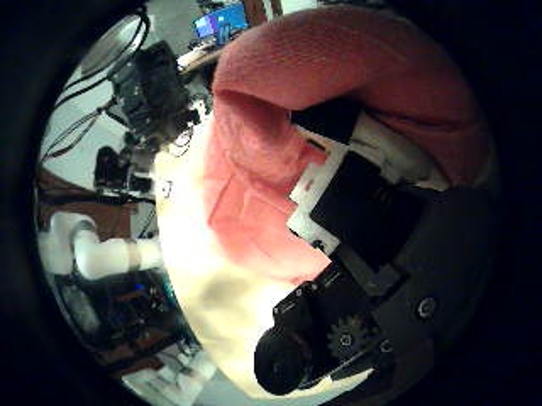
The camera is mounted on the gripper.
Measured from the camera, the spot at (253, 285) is 251 mm away.
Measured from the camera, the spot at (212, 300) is 256 mm away.
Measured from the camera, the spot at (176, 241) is 307 mm away.
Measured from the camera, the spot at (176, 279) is 282 mm away.
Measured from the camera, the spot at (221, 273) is 269 mm away.
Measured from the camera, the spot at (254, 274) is 256 mm away.
